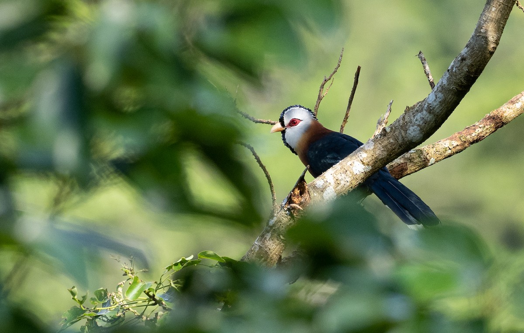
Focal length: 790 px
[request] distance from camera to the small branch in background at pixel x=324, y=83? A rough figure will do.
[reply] About 5 ft.
